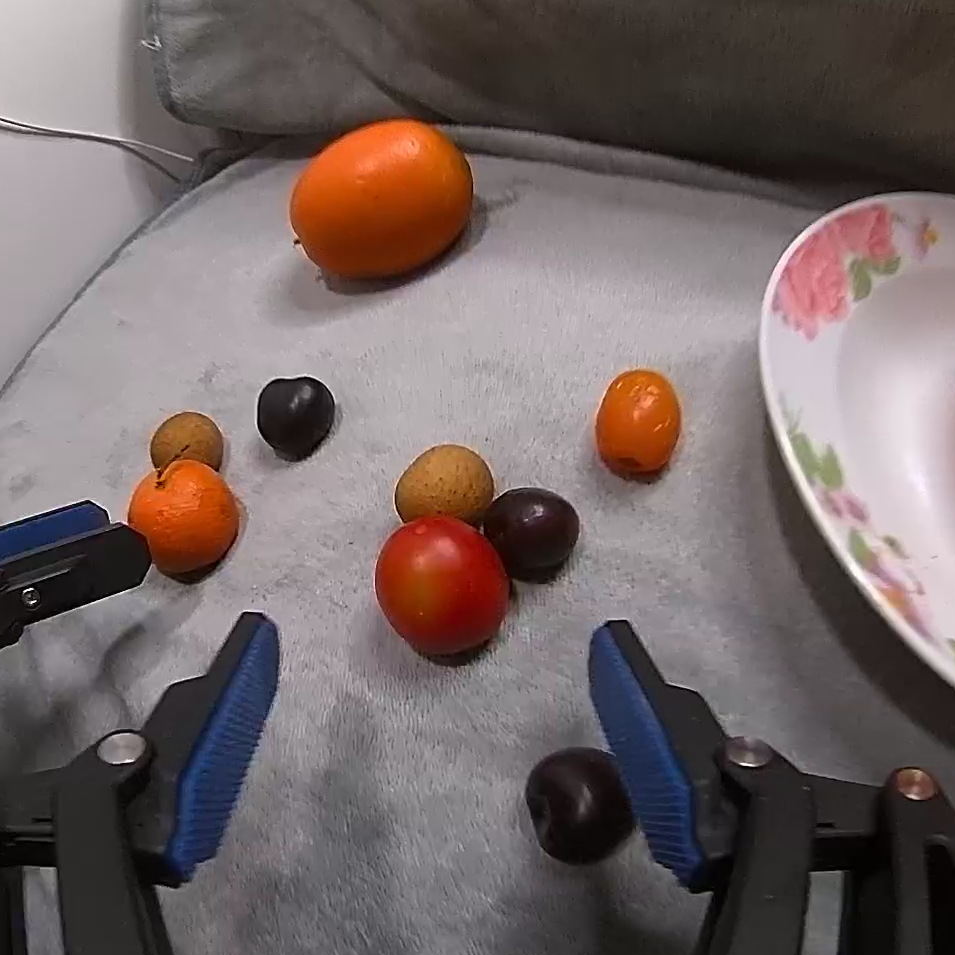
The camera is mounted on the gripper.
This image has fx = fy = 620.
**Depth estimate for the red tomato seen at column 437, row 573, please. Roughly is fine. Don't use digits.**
five inches

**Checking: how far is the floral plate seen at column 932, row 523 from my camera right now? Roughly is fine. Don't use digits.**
five inches

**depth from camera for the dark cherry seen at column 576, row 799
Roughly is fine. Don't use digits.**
four inches

